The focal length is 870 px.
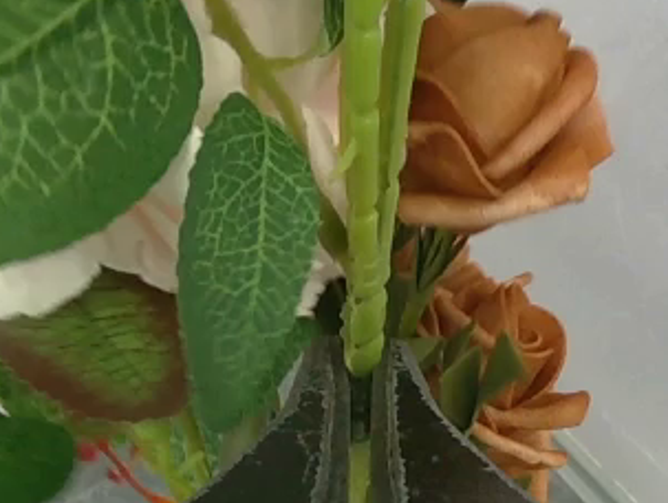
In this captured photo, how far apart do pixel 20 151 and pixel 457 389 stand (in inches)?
4.56

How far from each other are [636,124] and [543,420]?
30.3 centimetres

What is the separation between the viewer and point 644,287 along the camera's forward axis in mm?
488

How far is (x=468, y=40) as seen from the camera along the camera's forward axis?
0.458 ft

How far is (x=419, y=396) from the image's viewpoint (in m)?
0.115

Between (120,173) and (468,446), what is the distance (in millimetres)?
48

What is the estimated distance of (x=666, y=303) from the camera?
47.5 cm

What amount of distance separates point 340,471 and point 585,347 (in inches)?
19.44

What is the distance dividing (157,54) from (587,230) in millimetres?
458

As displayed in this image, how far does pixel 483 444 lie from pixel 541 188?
0.220 ft

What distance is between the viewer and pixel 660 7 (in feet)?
1.334

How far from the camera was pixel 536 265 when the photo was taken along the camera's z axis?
57.3 cm

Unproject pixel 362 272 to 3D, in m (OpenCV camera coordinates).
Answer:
(0.004, 0.003, 0.115)

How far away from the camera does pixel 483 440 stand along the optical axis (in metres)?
0.183

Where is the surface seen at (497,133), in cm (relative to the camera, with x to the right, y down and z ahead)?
(2.6, -1.9, 13.8)

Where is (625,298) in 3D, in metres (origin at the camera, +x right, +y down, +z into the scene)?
(0.174, 0.028, 0.507)

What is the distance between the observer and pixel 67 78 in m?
0.085

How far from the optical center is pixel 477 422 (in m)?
0.183
